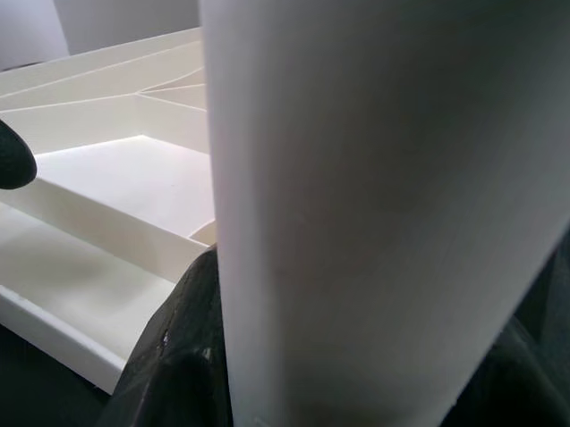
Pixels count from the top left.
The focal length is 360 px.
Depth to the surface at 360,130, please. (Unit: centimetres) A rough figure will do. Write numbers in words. four centimetres
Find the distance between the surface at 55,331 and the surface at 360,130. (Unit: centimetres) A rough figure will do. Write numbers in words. thirteen centimetres
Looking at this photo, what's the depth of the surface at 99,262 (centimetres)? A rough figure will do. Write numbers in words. nineteen centimetres
